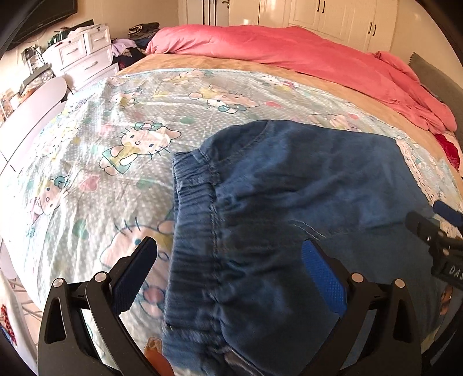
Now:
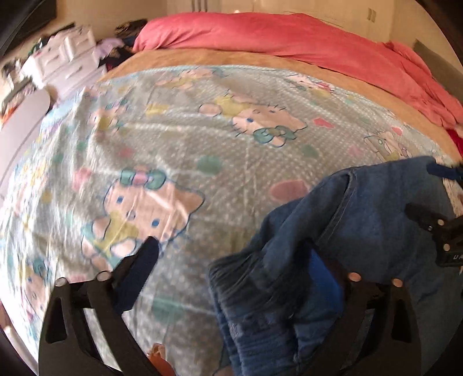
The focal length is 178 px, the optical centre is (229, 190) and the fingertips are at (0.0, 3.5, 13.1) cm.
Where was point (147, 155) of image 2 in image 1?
[152, 116]
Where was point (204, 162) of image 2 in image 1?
[185, 119]
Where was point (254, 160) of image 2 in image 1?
[214, 119]
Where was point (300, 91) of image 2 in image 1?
[265, 86]
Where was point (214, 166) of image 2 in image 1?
[190, 121]
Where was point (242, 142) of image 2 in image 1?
[210, 111]
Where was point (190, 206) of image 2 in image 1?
[172, 136]
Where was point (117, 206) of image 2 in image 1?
[130, 140]
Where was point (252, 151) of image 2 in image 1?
[214, 115]
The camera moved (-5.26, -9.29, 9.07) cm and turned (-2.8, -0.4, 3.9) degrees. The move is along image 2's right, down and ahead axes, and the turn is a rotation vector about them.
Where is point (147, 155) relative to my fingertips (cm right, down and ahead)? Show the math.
Same point in image 1: (152, 116)
Lens distortion: too large to triangulate
Depth by eye: about 16.8 cm
Right of the camera: about -8.5 cm
Down from the camera: about -3.6 cm
From the fingertips = (right, down, depth) - fingertips = (-8.5, -3.6, 16.8) - (0.0, 3.5, 13.1) = (-8.5, -7.1, 3.7) cm
If I closed now, would that point be between the fingertips? no
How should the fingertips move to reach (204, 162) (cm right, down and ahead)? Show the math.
Same point in image 1: (185, 119)
Lens distortion: too large to triangulate
Depth by eye: about 16.2 cm
Right of the camera = (x - centre x) * depth / focal length = (204 - 229) * 16.2 / 178 = -2.3 cm
Down from the camera = (y - centre y) * depth / focal length = (162 - 190) * 16.2 / 178 = -2.5 cm
From the fingertips = (right, down, depth) - fingertips = (-2.3, -2.5, 16.2) - (0.0, 3.5, 13.1) = (-2.3, -6.0, 3.1) cm
If I closed now, would that point be between the fingertips? no
